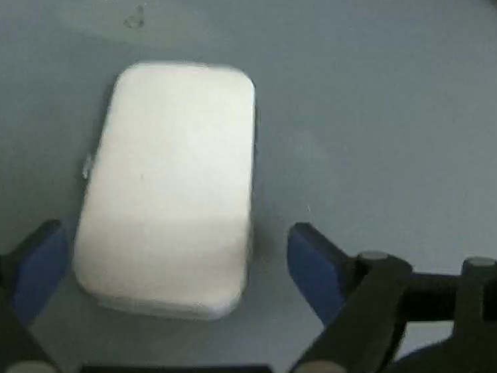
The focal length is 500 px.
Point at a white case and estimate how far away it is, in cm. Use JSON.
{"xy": [173, 185], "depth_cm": 18.2}
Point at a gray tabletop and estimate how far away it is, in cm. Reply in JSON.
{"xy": [399, 92], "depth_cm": 24.2}
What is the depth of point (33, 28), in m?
0.273
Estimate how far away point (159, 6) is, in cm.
28.3
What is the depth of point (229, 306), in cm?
16.3
